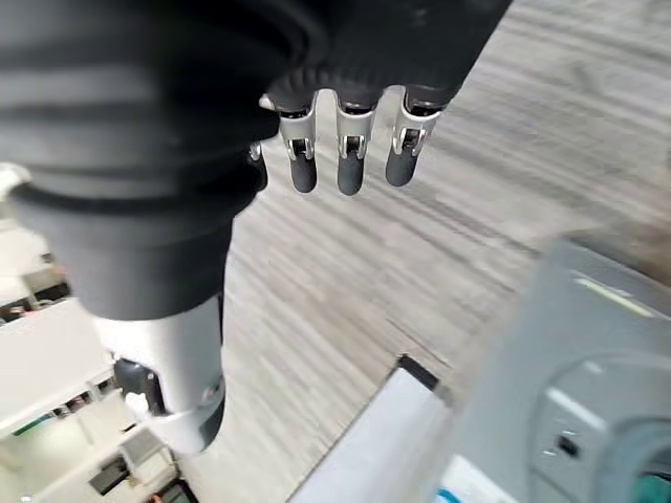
The picture puts point [632, 374] at a depth of 0.39 m.
The direct distance between point [596, 183] and point [632, 374] works out to 0.30 m.
The distance between the lens and point [299, 280] is 1.16 m.
The camera is separated from point [218, 283] by 0.08 m.
The distance between the lens and point [64, 27] is 0.04 m.
